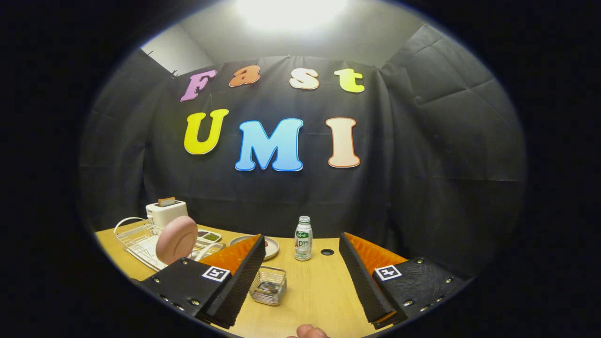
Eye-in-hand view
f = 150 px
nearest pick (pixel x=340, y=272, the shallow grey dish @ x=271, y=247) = pixel x=340, y=272
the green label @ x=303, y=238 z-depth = 0.45 m
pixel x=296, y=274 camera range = 0.38 m
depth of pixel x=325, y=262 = 0.46 m
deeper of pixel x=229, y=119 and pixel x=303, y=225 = pixel x=229, y=119
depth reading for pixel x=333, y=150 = 0.72 m
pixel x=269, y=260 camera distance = 0.46 m
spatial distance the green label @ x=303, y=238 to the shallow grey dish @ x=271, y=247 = 0.18 m
